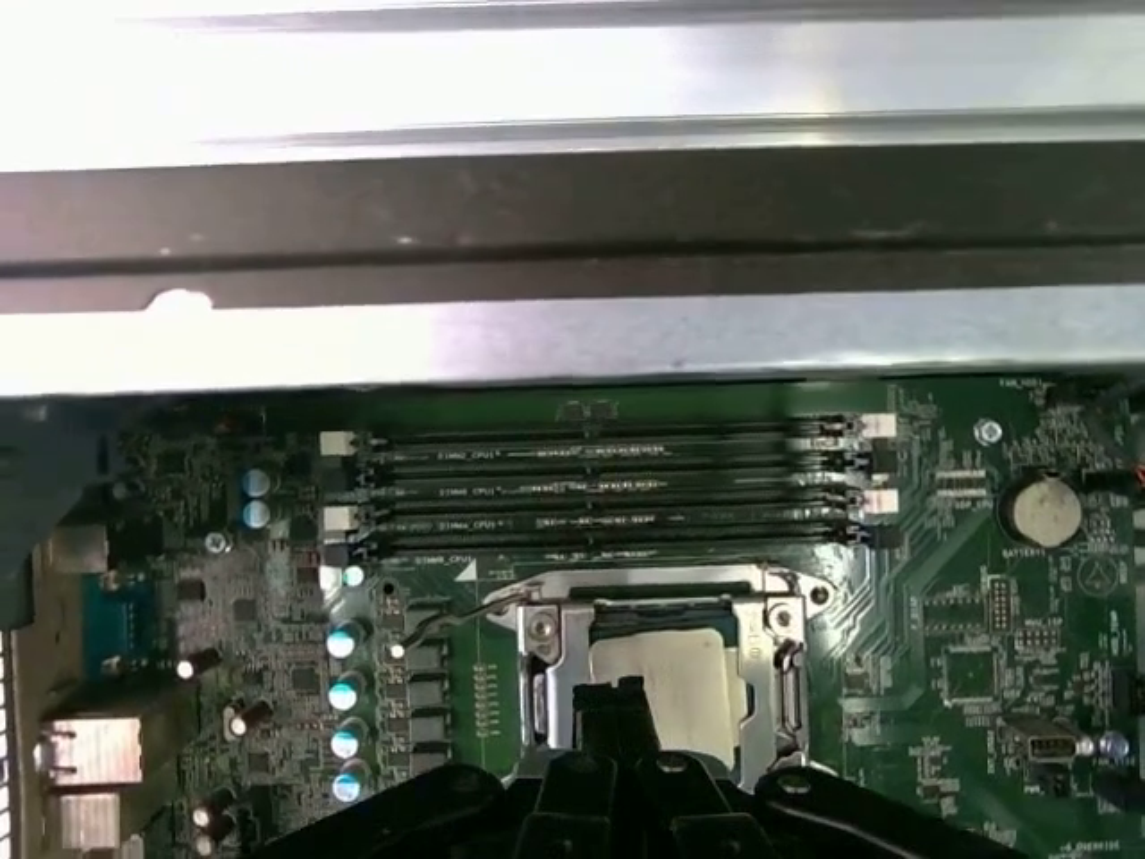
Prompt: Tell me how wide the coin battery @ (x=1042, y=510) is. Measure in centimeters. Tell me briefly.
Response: To grasp the coin battery @ (x=1042, y=510), the gripper must open about 2.2cm.

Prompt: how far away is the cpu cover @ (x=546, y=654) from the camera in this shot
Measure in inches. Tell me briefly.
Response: Along the camera's viewing axis, the cpu cover @ (x=546, y=654) is 8.1in out.

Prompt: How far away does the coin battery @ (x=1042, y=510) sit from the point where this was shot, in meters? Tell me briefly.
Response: The coin battery @ (x=1042, y=510) has a depth from the camera of 0.203m.

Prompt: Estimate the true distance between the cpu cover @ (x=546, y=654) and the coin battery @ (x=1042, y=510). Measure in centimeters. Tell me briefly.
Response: The distance of the cpu cover @ (x=546, y=654) from the coin battery @ (x=1042, y=510) is about 14.9cm.

